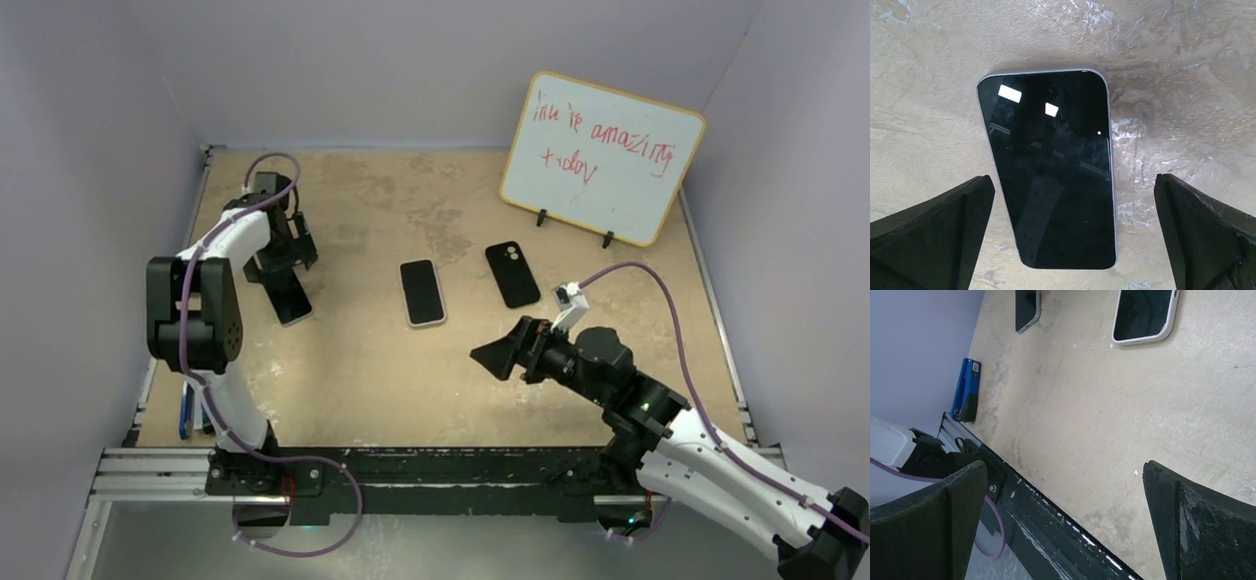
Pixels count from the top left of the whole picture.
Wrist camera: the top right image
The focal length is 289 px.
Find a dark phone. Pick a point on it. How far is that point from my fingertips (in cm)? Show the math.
Where the fingertips would meet: at (1074, 180), depth ≈ 14.8 cm
Dark phone: at (1053, 170), depth ≈ 17.3 cm
Forward = object depth - fingertip depth = 17.3 - 14.8 = 2.5 cm
Right of the fingertips ≈ -1.4 cm
Down from the fingertips ≈ -0.2 cm
Total distance = sqrt(forward^2 + right^2 + down^2) = sqrt(2.5^2 + (-1.4)^2 + (-0.2)^2) = 2.9 cm
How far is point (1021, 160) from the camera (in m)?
0.171
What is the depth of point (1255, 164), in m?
0.174
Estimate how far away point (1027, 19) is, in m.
0.145
